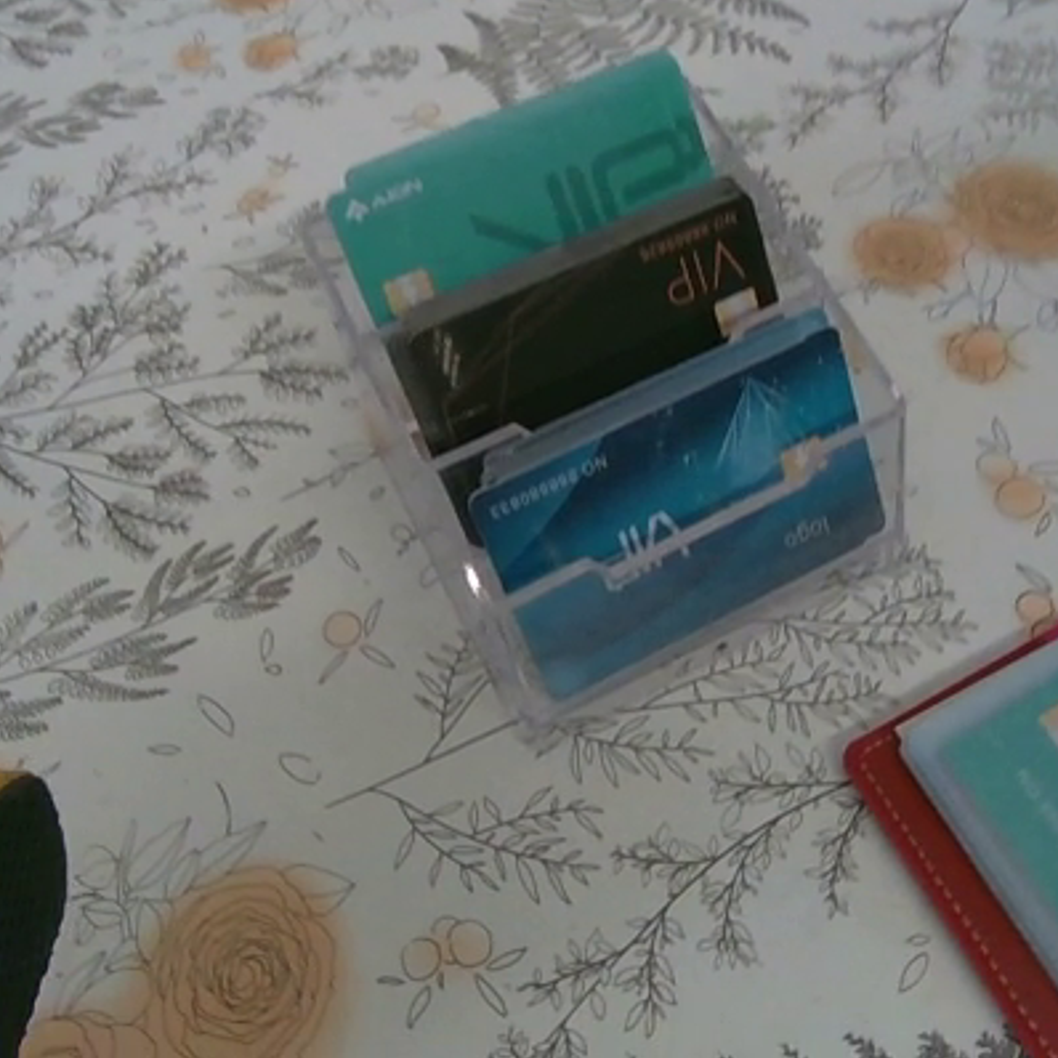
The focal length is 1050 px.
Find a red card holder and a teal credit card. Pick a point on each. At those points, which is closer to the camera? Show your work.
Red card holder: at (1038, 1011), depth ≈ 20.4 cm
Teal credit card: at (506, 187), depth ≈ 24.5 cm
Comparison: 20.4 < 24.5
Answer: red card holder
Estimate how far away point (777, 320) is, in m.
0.235
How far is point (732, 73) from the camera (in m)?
0.350
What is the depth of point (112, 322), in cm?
30.9
